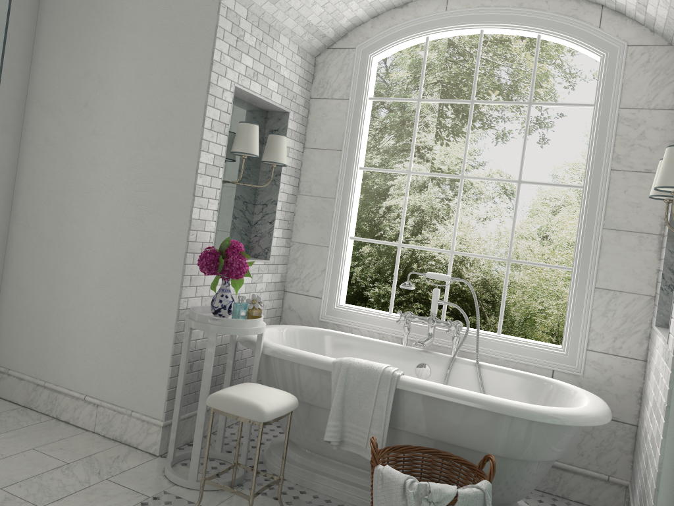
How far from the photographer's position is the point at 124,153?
3646 millimetres

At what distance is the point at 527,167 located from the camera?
871cm

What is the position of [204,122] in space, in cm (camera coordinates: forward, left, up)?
(340, 77, 62)

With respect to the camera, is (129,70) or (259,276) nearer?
(129,70)

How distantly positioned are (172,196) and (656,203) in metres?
2.88

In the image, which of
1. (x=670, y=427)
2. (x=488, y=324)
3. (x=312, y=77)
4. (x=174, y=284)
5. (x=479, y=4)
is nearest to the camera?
(x=670, y=427)

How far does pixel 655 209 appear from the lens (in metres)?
3.47

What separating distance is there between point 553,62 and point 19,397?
7.98 m

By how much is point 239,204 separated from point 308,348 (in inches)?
44.1

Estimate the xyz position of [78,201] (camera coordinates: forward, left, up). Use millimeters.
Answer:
(3789, 1679, 172)

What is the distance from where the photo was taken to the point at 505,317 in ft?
28.6

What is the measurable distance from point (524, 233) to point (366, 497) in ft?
20.6

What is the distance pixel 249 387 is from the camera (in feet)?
9.73

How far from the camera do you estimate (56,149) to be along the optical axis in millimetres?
3906

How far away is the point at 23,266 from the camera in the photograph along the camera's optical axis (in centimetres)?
397

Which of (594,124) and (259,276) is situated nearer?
(594,124)

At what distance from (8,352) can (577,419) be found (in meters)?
3.59

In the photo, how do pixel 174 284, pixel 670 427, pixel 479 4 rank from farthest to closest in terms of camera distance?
pixel 479 4
pixel 174 284
pixel 670 427

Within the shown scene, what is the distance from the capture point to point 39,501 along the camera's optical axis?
2746 mm

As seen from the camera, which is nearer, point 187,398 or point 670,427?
point 670,427

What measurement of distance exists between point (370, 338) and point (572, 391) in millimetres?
1291

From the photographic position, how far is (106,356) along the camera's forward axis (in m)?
3.62

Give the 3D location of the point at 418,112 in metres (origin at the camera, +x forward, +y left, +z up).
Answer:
(4.16, -0.58, 0.83)
